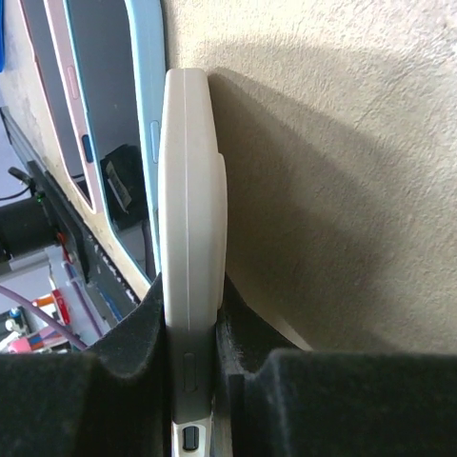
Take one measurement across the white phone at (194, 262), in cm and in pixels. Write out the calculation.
Physical size: about 1.3 cm
Edges: (161, 262), (224, 262)
Apparent size = 224 - 161 = 63 px
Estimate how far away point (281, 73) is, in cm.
10.0
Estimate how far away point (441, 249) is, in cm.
8.0
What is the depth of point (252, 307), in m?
0.16
